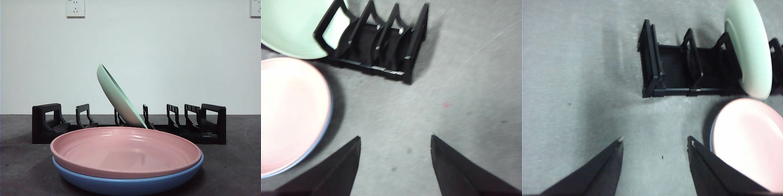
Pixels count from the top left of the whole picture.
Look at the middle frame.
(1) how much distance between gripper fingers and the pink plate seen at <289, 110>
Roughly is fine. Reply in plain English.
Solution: I estimate 11 in.
